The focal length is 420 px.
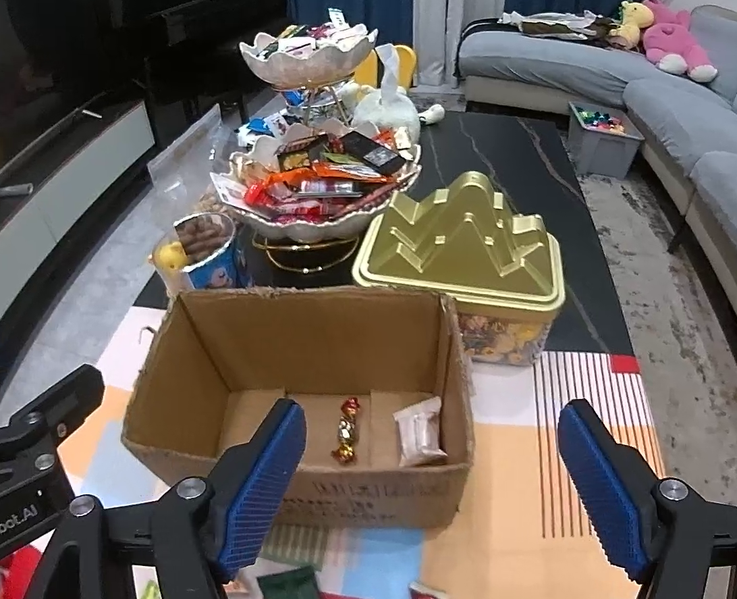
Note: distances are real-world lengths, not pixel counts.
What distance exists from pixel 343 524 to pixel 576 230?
54.4 centimetres

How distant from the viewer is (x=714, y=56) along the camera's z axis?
4.199 ft

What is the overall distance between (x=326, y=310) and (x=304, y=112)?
2.152 ft

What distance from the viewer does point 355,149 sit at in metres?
0.567

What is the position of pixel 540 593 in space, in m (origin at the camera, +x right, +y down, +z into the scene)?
(0.135, 0.255, 0.269)

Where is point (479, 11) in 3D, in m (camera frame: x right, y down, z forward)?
(0.596, -1.721, 1.981)

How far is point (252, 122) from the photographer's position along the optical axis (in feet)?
2.500

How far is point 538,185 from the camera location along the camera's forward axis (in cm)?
69.4

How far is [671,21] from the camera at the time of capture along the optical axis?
57.06 inches

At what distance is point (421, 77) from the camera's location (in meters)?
2.293

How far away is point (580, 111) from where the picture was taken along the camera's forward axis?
1497 mm

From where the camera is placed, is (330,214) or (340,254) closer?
(330,214)

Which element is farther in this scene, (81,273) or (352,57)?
(81,273)

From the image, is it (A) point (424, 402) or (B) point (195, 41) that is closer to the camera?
(A) point (424, 402)

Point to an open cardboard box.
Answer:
[298,490]

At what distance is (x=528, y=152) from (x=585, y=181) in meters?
0.853

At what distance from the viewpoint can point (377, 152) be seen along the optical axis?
1.770ft

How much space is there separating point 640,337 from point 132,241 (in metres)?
1.695

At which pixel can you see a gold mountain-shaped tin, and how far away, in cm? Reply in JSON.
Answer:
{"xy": [463, 244], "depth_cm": 36.3}

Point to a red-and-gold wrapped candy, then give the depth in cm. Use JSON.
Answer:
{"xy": [349, 429], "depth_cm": 38.1}

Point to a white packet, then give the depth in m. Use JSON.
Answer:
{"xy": [420, 433], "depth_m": 0.348}
